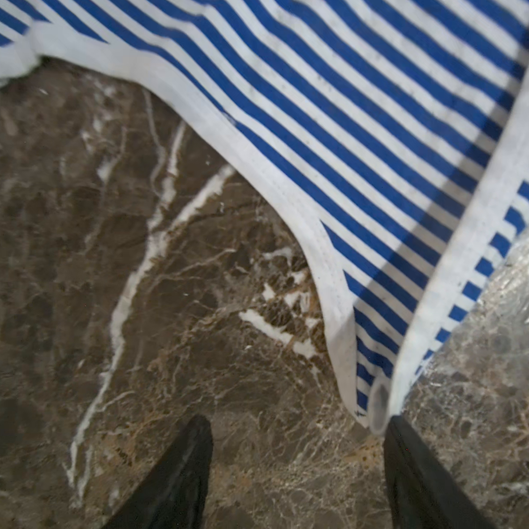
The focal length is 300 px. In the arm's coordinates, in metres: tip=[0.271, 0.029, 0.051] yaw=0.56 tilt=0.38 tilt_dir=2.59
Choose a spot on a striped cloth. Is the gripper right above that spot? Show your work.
Striped cloth: at (377, 104)
Spot straight below the gripper: (314, 363)
Offset right in the image ≈ 0.025 m
Offset up in the image ≈ 0.104 m
Image right, in the arm's axes = (cos(yaw), sin(yaw)) = (cos(0.56), sin(0.56)) = (0.847, 0.531)
Image up, in the arm's axes = (-sin(yaw), cos(yaw)) = (-0.531, 0.847)
Move = offset right × image right + offset up × image up = 0.025 × (0.847, 0.531) + 0.104 × (-0.531, 0.847) = (-0.034, 0.101) m
Goal = tip + move = (0.271, 0.029) + (-0.034, 0.101) = (0.237, 0.130) m
Distance to move = √((-0.034)² + 0.101²) = 0.107 m
Lined up (within 0.02 m)? 0.107 ≥ 0.02, so no
